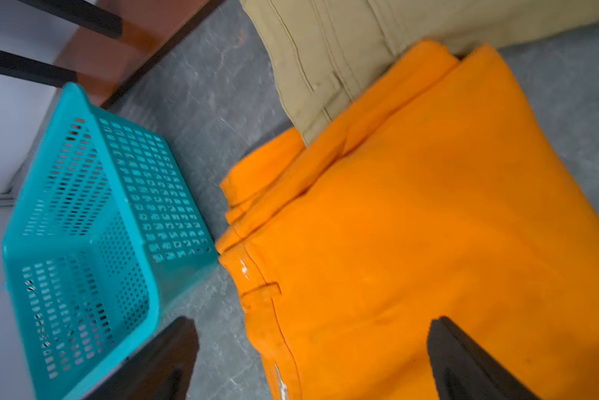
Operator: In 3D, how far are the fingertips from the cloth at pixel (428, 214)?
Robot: 4.6 in in a straight line.
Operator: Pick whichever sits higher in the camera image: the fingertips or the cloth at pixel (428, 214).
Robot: In the camera image, the cloth at pixel (428, 214) appears higher than the fingertips.
